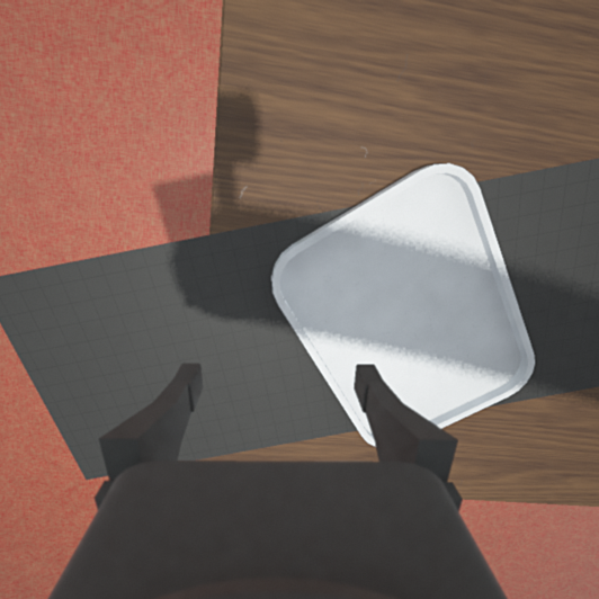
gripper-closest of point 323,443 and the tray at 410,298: The tray.
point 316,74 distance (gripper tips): 18.6 cm.
